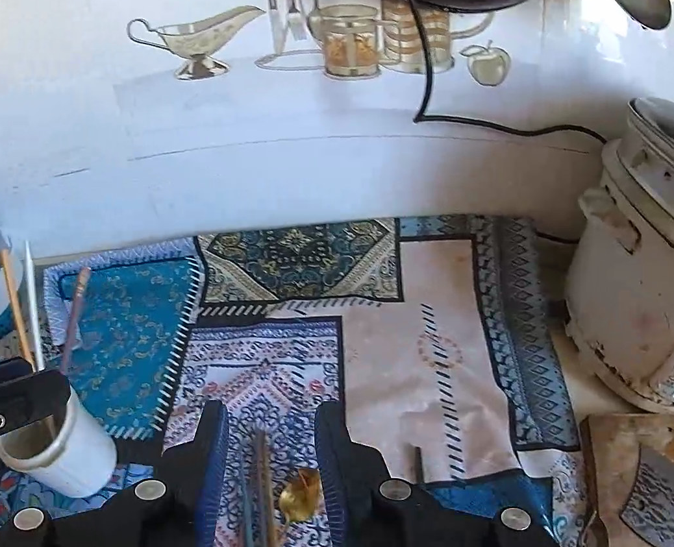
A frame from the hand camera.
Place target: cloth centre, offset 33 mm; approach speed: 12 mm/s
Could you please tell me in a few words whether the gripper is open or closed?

It is open.

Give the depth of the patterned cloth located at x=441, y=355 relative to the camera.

410 mm.

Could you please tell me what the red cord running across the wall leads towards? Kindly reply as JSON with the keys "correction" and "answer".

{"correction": "The cord is black, not red.", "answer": "It leads towards the pale appliance on the right."}

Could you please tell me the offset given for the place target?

The offset given for the place target is 33 mm.

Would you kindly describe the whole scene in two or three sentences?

Two dark gripper fingers reach over a surface covered with a patchwork-patterned cloth, with a gold-coloured spoon-like object and some thin sticks near them. A white cup holding slender sticks or handles is on the left, and a worn, pale appliance with a lid stands on the right. The pale wall behind is decorated with pictures of kitchenware and an apple, and a black cord runs across it.

